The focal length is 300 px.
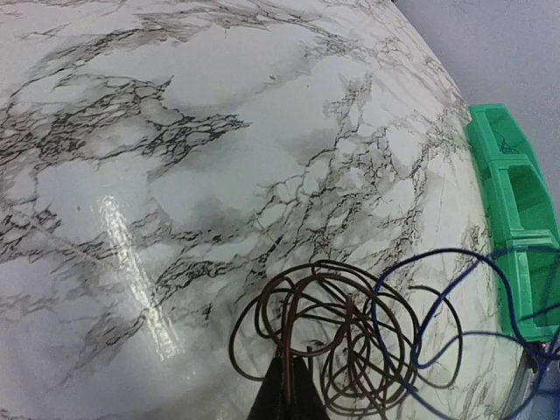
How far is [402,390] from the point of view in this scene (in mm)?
168

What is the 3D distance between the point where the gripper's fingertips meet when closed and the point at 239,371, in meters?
0.044

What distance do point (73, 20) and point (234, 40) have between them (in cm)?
12.3

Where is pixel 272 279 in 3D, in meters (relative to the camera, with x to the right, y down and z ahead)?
(-0.007, 0.033, 0.150)

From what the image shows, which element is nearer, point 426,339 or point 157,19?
point 157,19

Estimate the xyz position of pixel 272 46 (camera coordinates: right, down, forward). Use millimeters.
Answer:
(-11, -142, 221)

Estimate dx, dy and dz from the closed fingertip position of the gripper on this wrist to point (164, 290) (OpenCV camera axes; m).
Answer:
(-0.054, -0.020, 0.028)

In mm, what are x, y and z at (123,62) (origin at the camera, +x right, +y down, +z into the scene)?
(-99, -94, 146)

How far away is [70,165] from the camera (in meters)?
0.114

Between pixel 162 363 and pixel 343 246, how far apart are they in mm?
124

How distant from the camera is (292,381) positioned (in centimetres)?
7.5

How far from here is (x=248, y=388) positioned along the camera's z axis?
0.124 metres

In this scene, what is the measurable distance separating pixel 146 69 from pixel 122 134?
51 millimetres

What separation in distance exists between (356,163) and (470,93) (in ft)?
1.769

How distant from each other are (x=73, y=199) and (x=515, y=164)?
0.477 m

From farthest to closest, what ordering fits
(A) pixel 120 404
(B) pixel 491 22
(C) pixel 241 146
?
(B) pixel 491 22
(C) pixel 241 146
(A) pixel 120 404

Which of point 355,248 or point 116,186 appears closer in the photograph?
point 116,186

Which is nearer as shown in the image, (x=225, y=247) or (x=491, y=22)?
(x=225, y=247)

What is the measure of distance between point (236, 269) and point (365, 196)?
0.115 metres

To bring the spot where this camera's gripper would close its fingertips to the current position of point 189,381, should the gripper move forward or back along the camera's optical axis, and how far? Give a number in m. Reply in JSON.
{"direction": "forward", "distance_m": 0.019}

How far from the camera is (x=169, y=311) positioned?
11.9 centimetres

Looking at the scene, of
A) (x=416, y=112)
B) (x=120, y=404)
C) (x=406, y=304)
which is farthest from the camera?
(x=416, y=112)

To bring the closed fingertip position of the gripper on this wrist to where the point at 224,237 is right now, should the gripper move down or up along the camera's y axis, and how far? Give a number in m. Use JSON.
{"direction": "up", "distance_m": 0.042}

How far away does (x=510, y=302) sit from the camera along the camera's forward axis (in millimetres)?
268

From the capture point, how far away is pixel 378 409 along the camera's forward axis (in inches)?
6.06

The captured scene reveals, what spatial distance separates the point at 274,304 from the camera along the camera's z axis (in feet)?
0.478

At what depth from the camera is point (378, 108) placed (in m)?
0.272
